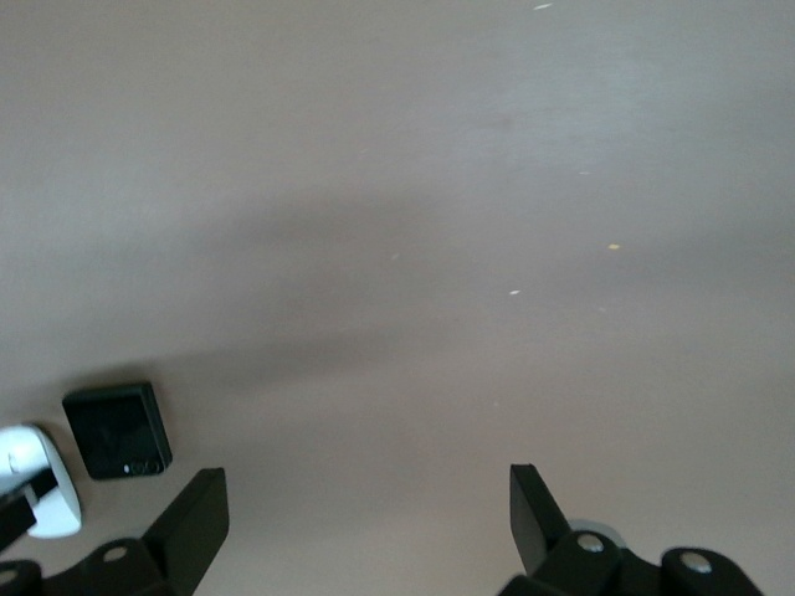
1. Would a straight-line move of 15 cm from the gripper's fingertips be enough to reach the small black nearly square phone?
No.
2. Given a maximum fingertip travel of 19 cm, is the white mouse out of reach of the gripper?
Yes.
